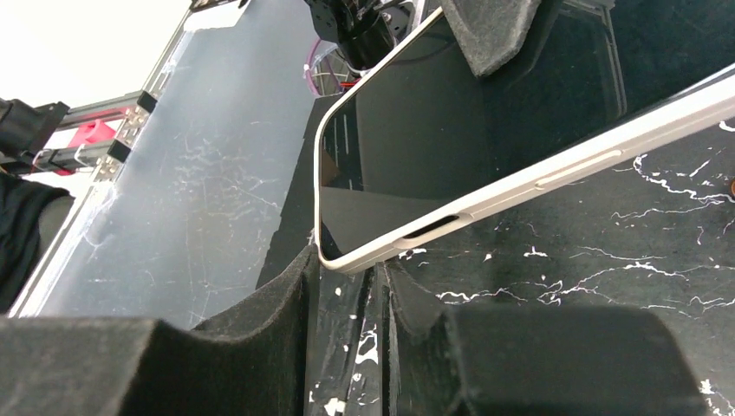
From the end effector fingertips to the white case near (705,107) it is 11 centimetres.
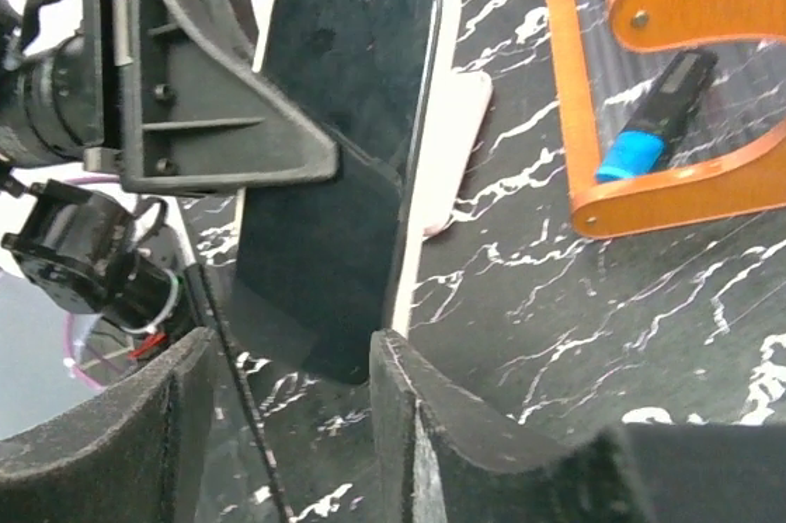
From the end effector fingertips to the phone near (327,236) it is 8 centimetres.
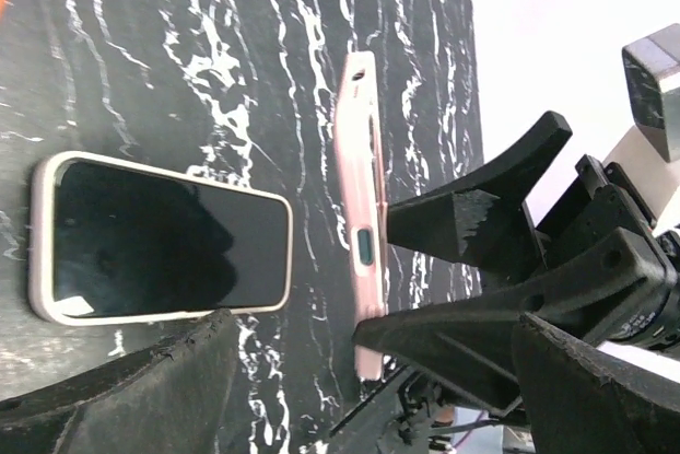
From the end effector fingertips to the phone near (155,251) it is 14 centimetres.
